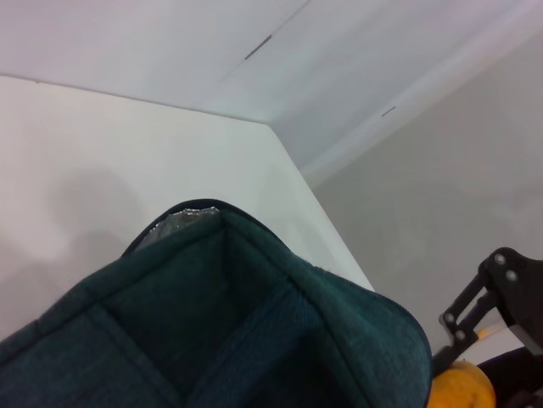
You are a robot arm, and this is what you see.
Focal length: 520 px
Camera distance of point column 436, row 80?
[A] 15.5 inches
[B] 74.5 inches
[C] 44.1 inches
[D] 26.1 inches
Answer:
C
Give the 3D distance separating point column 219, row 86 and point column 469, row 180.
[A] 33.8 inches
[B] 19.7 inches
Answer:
A
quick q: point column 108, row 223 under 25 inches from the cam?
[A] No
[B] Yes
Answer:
B
